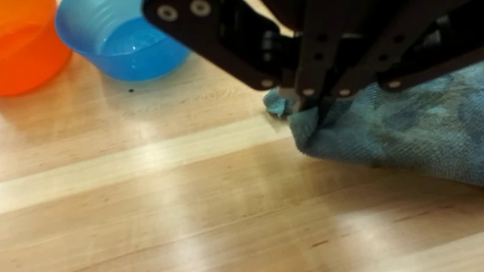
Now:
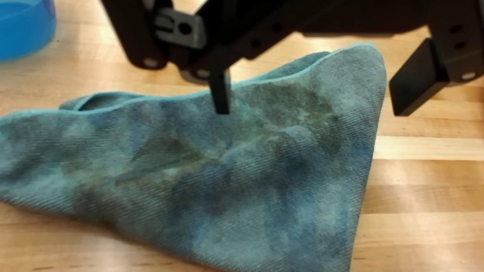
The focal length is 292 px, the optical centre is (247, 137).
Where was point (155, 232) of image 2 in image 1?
moved
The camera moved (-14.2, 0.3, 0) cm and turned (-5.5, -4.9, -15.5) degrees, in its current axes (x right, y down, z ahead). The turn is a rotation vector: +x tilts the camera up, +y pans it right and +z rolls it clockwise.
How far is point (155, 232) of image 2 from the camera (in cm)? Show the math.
Same point in image 1: it moved, so can't triangulate
Depth by eye ≈ 15.4 cm
